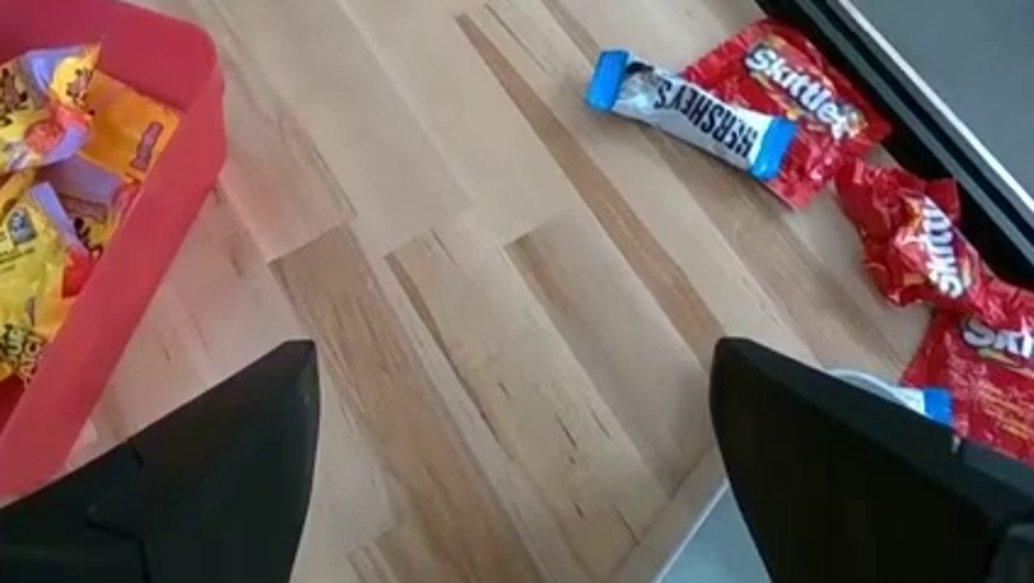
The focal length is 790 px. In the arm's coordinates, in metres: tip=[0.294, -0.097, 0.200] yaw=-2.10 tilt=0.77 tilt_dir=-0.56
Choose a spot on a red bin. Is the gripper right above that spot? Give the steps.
Red bin: pixel (164, 62)
Going straight down, the gripper lands at: (461, 506)
Error right in the image ≈ -0.122 m
Error up in the image ≈ 0.166 m
Image right, in the arm's axes = (cos(yaw), sin(yaw)) = (cos(-2.10), sin(-2.10)) = (-0.505, -0.863)
Image up, in the arm's axes = (-sin(yaw), cos(yaw)) = (0.863, -0.505)
Move = error right × image right + error up × image up = -0.122 × (-0.505, -0.863) + 0.166 × (0.863, -0.505) = (0.205, 0.021) m
Goal = tip + move = (0.294, -0.097) + (0.205, 0.021) = (0.499, -0.076) m
Distance to move = √(0.205² + 0.021²) = 0.206 m
Lined up (within 0.02 m)? 0.206 ≥ 0.02, so no
